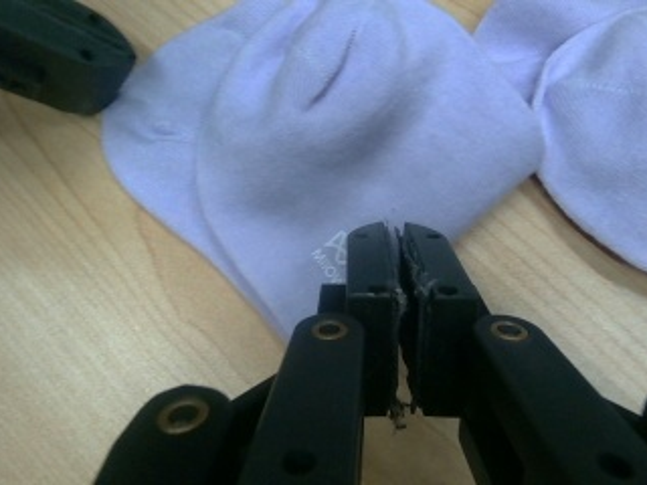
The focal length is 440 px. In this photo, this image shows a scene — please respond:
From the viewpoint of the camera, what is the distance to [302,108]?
112mm

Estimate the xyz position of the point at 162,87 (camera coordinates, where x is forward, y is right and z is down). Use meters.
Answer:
(0.130, -0.046, -0.045)

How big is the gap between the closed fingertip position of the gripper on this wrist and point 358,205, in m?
0.017

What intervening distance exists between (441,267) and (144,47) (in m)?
0.117

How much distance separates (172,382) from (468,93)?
0.106 meters

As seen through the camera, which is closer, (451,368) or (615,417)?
(615,417)

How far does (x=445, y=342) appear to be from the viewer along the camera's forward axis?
0.072m

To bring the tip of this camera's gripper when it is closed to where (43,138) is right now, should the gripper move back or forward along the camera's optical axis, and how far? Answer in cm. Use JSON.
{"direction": "forward", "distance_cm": 1.9}

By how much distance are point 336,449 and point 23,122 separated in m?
0.135

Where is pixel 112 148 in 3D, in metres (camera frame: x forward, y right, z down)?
(0.124, -0.058, -0.026)

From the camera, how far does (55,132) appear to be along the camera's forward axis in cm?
13.1

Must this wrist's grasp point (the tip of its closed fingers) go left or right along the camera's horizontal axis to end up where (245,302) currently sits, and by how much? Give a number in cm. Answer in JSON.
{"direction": "left", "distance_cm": 3.5}

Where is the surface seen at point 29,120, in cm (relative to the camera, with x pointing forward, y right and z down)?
(13.2, -8.5, -3.6)

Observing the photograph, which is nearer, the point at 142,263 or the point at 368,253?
the point at 368,253

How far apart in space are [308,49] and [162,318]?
78 mm

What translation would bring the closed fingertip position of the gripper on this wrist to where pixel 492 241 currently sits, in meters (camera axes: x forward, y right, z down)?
(0.006, 0.031, -0.007)

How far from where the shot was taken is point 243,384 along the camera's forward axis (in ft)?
0.357

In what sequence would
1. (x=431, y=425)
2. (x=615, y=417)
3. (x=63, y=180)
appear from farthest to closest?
(x=63, y=180) → (x=431, y=425) → (x=615, y=417)

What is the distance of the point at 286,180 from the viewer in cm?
11.6

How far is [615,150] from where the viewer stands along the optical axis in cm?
10.7

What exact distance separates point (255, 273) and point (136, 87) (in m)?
0.066

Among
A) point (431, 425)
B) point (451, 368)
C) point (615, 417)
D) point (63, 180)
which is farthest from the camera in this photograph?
point (63, 180)

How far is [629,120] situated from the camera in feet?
0.350

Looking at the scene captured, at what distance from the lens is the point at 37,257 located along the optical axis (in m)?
0.120

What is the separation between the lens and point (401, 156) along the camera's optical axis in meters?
0.117

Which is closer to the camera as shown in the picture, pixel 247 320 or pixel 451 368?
pixel 451 368

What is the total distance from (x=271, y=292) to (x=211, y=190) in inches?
1.26
